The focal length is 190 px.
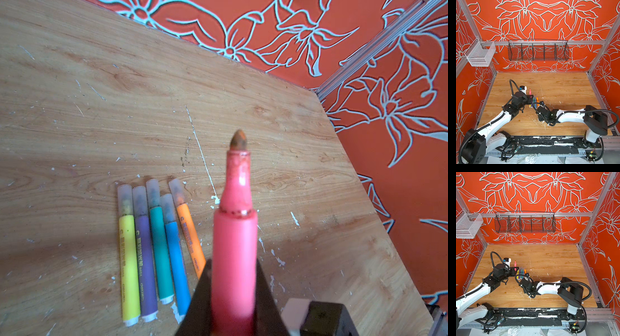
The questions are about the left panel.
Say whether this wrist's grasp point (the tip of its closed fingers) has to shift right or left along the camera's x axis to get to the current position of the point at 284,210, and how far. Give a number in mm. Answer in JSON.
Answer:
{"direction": "right", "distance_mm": 117}

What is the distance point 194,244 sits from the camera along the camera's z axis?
24.5cm

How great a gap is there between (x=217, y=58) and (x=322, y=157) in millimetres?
387

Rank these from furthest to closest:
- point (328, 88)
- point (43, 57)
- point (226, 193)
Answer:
point (328, 88) → point (43, 57) → point (226, 193)

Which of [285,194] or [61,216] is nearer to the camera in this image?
[61,216]

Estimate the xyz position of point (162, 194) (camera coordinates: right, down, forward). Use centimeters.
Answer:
(-8.5, 3.3, 26.4)

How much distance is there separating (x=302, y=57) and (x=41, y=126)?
677 mm

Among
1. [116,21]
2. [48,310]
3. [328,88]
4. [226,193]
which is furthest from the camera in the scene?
[328,88]

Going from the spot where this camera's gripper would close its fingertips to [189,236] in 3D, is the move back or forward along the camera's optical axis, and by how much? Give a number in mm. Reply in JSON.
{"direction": "forward", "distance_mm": 151}

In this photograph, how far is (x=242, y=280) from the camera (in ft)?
0.204

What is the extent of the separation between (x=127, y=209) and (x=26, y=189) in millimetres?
95

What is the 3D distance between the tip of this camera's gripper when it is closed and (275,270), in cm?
24.7

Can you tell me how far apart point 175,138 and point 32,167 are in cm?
17.2

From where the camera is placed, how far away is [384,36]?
0.592 metres

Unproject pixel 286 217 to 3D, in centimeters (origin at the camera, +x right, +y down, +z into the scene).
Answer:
(12.1, 8.8, 36.5)

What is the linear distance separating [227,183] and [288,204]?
1.155ft

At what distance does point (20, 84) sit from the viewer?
23.2cm

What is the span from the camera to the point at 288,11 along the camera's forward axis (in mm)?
468

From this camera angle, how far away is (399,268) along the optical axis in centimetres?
49.6

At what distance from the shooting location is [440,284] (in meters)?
0.518

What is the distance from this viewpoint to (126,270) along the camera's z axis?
201 mm

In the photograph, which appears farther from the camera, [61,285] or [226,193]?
[61,285]

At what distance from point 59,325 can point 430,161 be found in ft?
2.720

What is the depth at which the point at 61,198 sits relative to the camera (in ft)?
0.683

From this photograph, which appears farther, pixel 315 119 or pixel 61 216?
pixel 315 119

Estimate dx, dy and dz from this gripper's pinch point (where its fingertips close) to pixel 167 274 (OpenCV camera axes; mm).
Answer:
(-64, 64, 122)

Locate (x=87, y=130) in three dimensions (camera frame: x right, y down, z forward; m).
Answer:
(-0.178, -0.047, 0.249)
